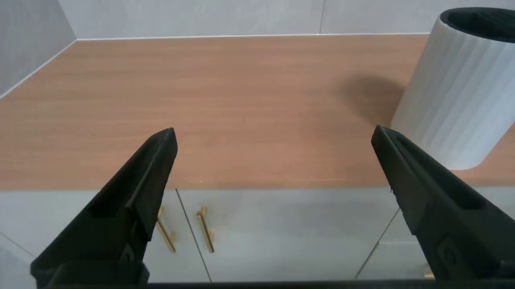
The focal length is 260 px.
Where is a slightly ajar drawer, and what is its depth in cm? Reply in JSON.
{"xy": [298, 235], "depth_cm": 56.3}
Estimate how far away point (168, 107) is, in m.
0.56
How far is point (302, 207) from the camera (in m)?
0.47
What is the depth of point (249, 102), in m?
0.57
